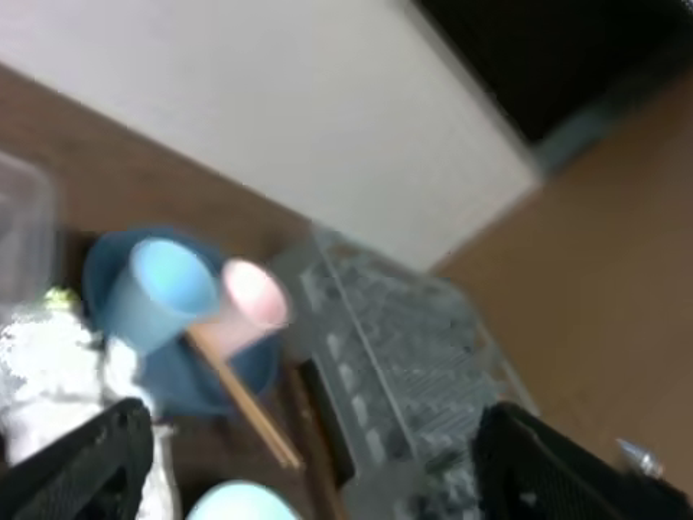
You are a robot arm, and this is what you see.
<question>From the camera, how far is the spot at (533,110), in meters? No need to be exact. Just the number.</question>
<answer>0.93</answer>
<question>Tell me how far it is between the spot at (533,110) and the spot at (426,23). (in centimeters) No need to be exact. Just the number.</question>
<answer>35</answer>
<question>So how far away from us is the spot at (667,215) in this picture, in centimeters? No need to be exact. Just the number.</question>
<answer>93</answer>
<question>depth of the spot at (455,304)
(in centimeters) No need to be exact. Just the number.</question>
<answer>91</answer>
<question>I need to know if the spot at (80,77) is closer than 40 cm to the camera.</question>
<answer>no</answer>
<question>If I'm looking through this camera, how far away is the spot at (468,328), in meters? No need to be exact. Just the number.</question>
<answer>0.88</answer>
